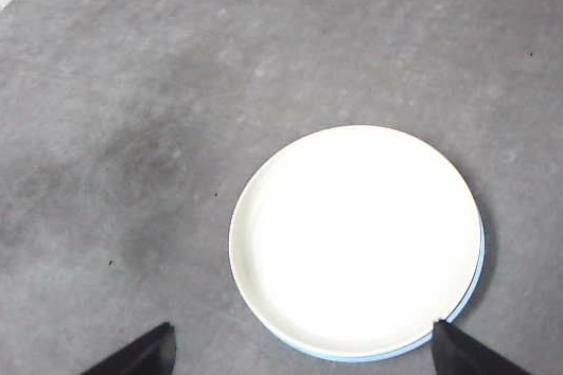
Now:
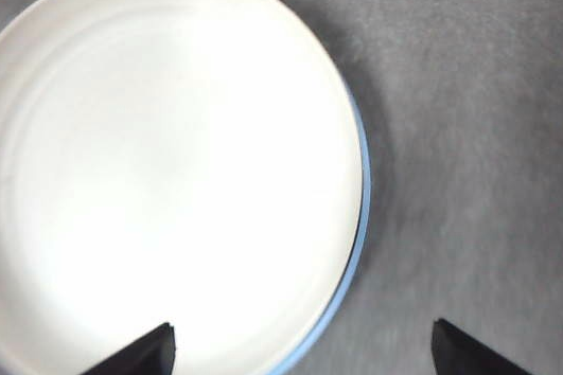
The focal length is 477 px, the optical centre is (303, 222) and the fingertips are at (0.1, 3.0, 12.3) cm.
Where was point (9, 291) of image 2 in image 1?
[249, 271]
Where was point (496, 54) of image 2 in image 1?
out of view
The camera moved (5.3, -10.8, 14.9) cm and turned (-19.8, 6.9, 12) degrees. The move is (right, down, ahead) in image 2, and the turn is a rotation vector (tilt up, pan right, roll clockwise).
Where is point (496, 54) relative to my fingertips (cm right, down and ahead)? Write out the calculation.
In image 1: out of view, so can't triangulate
Depth by eye ≈ 23.1 cm
Right of the camera = (x - centre x) × depth / focal length = (496 - 303) × 23.1 / 477 = 9.3 cm
Down from the camera = (y - centre y) × depth / focal length = (54 - 222) × 23.1 / 477 = -8.1 cm
From the fingertips = (right, down, depth) - fingertips = (9.3, -8.1, 23.1) - (0.1, 3.0, 12.3) = (9.2, -11.1, 10.8) cm
Between the fingers? no
